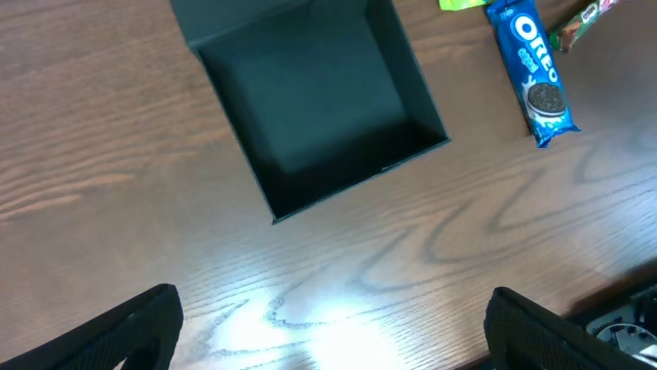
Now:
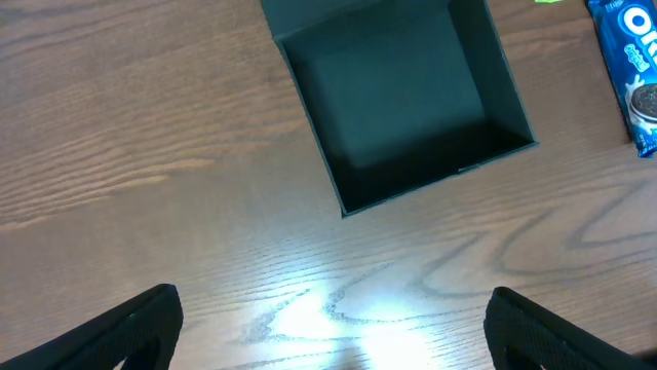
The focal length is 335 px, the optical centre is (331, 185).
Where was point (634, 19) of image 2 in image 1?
[523, 26]
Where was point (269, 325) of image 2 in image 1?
[208, 342]
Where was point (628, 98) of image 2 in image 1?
[525, 95]
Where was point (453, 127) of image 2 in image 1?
[377, 128]
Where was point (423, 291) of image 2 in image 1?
[361, 288]
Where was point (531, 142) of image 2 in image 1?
[445, 139]
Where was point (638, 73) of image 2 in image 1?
[530, 74]
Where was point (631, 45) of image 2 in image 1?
[523, 49]
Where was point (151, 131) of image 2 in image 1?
[57, 146]
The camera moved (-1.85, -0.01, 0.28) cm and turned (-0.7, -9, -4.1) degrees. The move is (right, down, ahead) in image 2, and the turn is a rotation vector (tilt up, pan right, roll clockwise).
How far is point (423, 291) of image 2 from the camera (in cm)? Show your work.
In image 1: (361, 288)
Lens distortion: small
Without the rotation = (361, 288) rotated by (0.7, 9, 4.1) degrees = (407, 290)
Parallax in x = 407 - 423 = -16 px
Pixels from centre = 407 - 331 = 76 px
Depth = (focal length × move right - pixels from centre × move ahead) / parallax = (335 × (-1.85) - 76 × 0.28) / (-16) = (-619.75 - 21.28) / (-16) = -641.03 / (-16) = 40.1 cm
